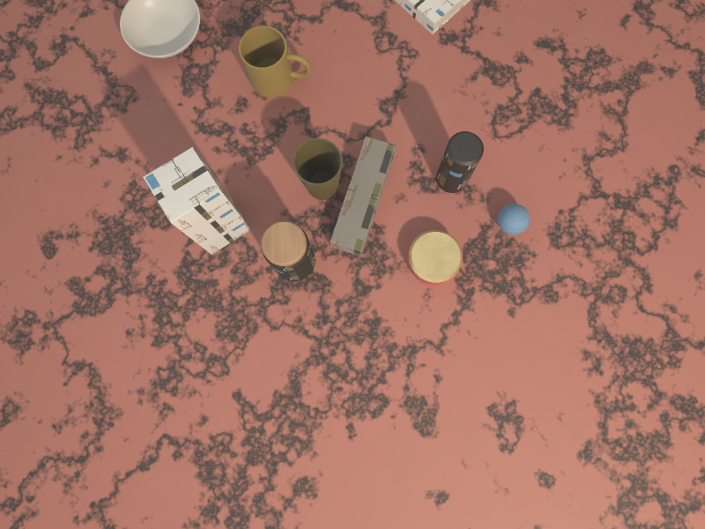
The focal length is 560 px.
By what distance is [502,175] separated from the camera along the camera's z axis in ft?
3.06

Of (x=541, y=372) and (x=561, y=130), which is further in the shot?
(x=561, y=130)

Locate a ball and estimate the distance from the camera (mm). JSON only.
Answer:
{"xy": [514, 219], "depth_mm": 869}

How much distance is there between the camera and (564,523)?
82.9 cm

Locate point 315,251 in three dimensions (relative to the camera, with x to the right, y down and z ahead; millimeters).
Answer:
(-60, -21, 914)

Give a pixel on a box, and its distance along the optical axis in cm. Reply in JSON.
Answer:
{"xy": [196, 201], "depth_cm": 72.3}

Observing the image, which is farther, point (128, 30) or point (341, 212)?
point (128, 30)

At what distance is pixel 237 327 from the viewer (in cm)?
89.3

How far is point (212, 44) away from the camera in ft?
3.24

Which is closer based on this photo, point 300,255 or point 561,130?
point 300,255

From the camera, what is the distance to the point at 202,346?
2.913 feet

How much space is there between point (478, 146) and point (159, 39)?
60.2cm

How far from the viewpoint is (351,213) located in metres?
0.89

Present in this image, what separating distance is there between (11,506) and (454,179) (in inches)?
33.17

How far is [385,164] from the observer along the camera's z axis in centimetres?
90.0

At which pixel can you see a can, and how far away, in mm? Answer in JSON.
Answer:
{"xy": [434, 257], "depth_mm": 873}

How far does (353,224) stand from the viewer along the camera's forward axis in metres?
0.88

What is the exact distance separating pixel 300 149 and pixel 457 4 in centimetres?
41.0

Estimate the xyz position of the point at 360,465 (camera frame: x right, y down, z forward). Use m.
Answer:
(0.013, 0.308, 0.849)

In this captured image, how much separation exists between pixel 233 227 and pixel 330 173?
7.42 inches
